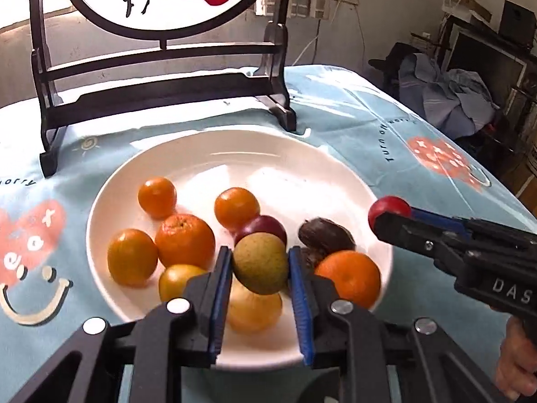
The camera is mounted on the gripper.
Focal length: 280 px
### Suppose a depth-based mist overlay is applied to the picture. Which of the yellow-green round fruit at (261, 263) or the brown wrinkled fruit at (324, 235) would be hidden less by the mist?
The yellow-green round fruit.

### With fake shallow focus locked on the nearest part of the scene, which of the brown wrinkled fruit at (324, 235) or the yellow-green round fruit at (261, 263) would look crisper?
The yellow-green round fruit.

